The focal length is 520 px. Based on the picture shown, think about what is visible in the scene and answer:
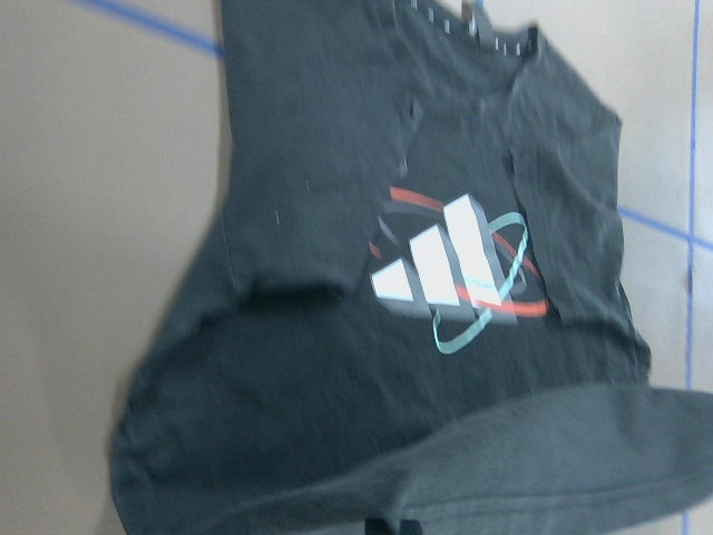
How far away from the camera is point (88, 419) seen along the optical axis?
1.074ft

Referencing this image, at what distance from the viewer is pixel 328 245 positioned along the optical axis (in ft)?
1.37

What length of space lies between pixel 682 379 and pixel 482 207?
376mm

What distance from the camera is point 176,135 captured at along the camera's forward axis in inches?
14.54

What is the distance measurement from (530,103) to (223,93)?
1.085 ft

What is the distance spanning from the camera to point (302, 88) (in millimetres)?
415

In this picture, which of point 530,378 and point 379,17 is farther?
point 530,378

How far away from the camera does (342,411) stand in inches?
15.90

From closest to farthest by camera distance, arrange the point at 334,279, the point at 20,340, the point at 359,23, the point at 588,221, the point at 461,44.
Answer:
the point at 20,340
the point at 334,279
the point at 359,23
the point at 461,44
the point at 588,221

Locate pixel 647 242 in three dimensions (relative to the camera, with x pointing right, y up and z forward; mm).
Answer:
(358, 35, 638)

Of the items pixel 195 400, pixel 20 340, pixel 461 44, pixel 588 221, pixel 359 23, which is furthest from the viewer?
pixel 588 221

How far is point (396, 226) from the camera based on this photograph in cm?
45.3

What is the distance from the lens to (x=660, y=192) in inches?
26.01

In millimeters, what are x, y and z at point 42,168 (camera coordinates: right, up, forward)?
(-199, 64, 327)

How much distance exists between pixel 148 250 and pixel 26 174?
85mm

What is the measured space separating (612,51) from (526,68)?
0.16m

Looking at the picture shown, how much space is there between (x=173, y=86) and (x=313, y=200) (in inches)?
5.15

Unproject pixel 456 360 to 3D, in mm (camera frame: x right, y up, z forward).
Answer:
(90, -82, 471)

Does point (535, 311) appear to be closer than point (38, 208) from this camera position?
No

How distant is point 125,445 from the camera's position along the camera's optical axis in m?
0.33

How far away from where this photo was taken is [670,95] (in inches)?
27.20

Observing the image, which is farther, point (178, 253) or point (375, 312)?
point (375, 312)

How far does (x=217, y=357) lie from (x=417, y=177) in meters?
0.23
